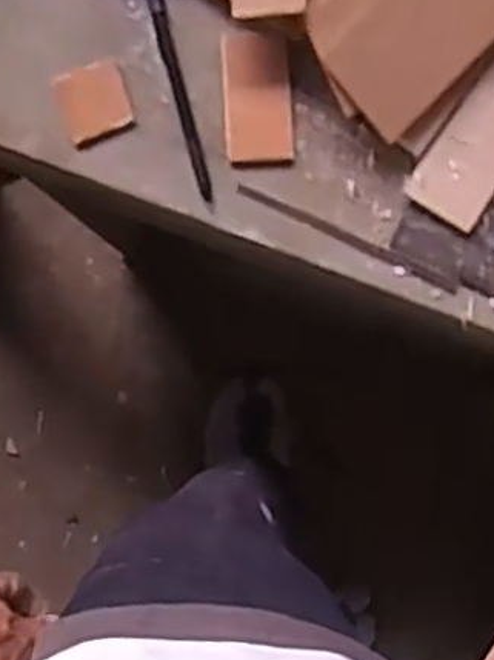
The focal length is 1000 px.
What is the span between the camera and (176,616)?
17.36 inches

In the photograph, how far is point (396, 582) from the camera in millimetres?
1121

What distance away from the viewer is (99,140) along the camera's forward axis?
0.618m

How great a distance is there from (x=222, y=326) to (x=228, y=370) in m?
0.050

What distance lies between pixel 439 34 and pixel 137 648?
14.83 inches

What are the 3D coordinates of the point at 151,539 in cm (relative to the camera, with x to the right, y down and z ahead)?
(-5.6, 12.2, 57.2)

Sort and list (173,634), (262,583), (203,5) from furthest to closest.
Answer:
(203,5), (262,583), (173,634)

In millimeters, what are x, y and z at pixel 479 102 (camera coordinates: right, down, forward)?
(135, -129, 596)

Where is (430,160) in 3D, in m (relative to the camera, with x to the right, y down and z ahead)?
(0.107, -0.097, 0.600)

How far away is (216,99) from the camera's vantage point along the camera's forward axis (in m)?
0.614

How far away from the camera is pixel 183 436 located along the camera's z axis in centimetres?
116.9

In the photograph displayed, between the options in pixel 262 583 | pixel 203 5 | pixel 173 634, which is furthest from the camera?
pixel 203 5

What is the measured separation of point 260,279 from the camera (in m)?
1.128

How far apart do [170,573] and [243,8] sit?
31.1 centimetres

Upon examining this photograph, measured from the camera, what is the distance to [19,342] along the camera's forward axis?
46.95 inches

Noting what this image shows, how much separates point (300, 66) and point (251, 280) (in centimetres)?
52.7

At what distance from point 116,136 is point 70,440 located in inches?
24.91

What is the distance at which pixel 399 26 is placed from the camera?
23.07 inches

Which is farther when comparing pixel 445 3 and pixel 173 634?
pixel 445 3

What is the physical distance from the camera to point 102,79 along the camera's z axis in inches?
24.29

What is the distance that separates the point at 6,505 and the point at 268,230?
0.703 m

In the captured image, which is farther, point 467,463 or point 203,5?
point 467,463

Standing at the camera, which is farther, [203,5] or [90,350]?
[90,350]
